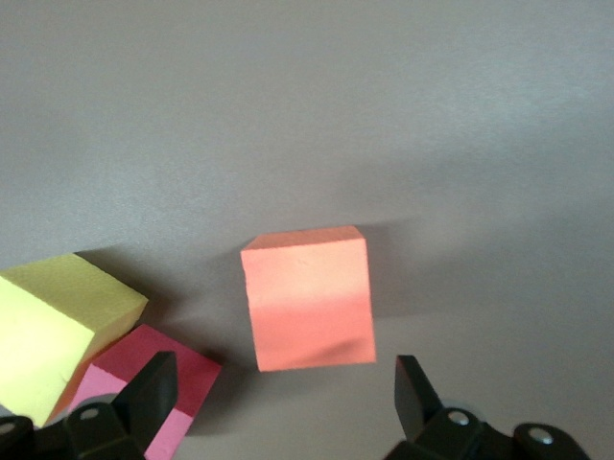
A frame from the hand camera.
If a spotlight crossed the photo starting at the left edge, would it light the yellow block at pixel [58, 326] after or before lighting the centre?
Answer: before
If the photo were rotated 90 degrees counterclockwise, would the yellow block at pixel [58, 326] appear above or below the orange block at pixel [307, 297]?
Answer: below
